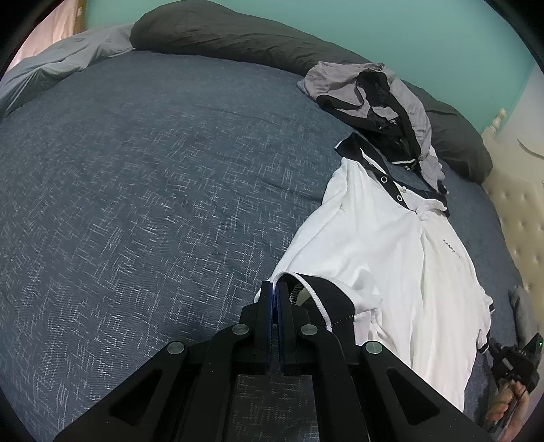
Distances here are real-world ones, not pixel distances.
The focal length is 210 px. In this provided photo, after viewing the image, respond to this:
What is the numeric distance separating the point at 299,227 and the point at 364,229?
0.267 ft

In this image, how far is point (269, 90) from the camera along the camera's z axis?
16.75 inches

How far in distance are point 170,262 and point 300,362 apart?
4.95 inches

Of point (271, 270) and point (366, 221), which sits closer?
point (271, 270)

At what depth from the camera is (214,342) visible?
0.225 feet

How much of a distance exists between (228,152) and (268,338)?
0.223 meters

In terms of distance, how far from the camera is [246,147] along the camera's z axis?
0.844 feet

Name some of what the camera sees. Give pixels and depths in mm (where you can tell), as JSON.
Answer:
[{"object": "long dark pillow", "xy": [238, 37]}, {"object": "cream tufted headboard", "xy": [520, 218]}, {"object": "blue bedspread", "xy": [136, 170], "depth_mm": 184}, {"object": "white polo shirt", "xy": [391, 245], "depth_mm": 226}]

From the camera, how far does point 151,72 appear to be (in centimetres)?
36.0

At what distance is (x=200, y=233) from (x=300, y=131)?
0.262 metres

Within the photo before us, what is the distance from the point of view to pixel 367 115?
1.481ft

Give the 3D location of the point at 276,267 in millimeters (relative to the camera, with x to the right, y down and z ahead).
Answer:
(3, 30, 172)

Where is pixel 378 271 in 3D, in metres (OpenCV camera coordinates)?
(0.110, 0.041, 0.196)

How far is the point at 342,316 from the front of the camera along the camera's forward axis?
10.4 cm

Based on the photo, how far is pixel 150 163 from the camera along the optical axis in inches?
7.67

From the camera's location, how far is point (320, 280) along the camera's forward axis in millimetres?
128

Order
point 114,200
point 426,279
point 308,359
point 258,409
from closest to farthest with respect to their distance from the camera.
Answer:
point 308,359 < point 258,409 < point 114,200 < point 426,279

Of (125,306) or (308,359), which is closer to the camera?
(308,359)
